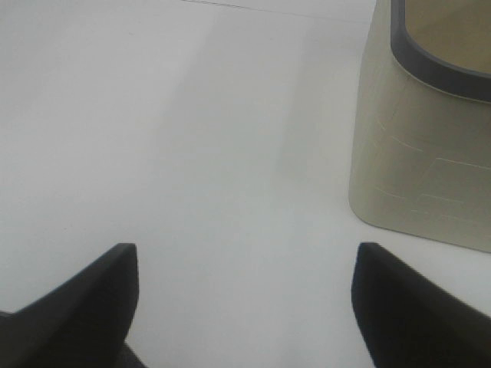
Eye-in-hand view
What is the distance that the fingertips are from the beige bin at (414, 153)?
(a) 366 mm (b) 225 mm
=> (b) 225 mm
